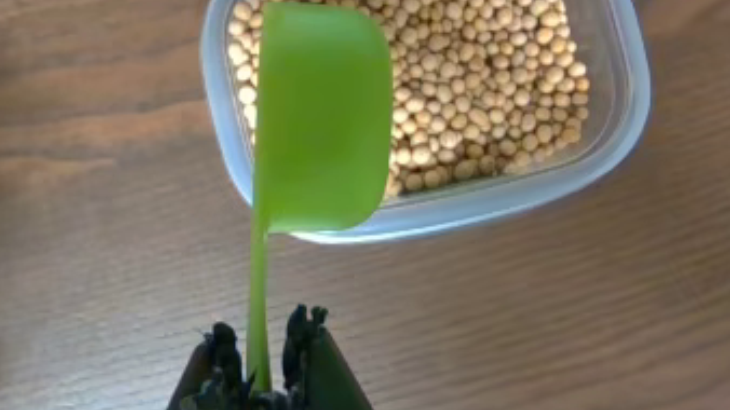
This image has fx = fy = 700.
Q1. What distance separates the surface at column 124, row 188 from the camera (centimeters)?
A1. 31.0 cm

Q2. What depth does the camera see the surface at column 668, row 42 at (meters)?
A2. 0.355 m

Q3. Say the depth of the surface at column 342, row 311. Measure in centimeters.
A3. 32.7 cm

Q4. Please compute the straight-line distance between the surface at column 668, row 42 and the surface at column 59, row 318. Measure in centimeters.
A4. 31.3 cm

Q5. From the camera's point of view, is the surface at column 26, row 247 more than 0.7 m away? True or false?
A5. False

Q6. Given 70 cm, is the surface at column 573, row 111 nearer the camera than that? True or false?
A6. True

